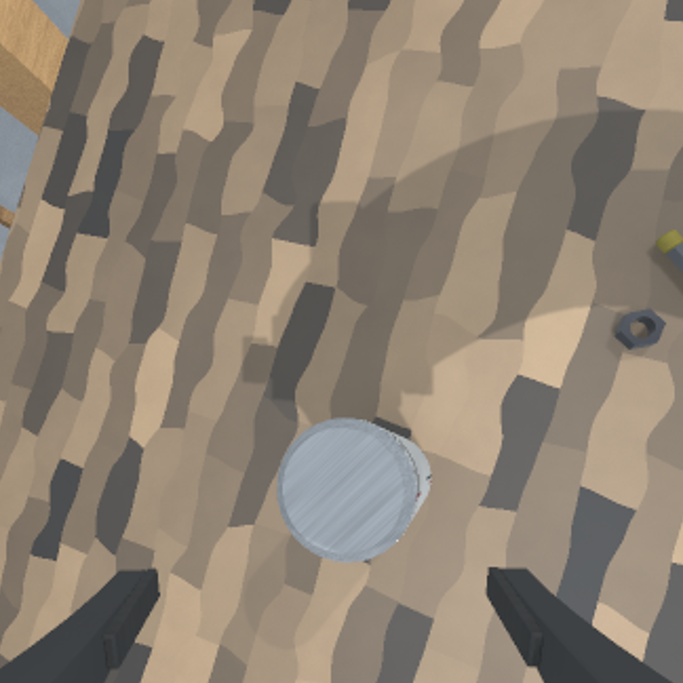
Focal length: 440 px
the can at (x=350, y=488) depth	153 mm.
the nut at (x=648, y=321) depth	264 mm.
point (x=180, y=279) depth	356 mm.
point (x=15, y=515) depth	339 mm.
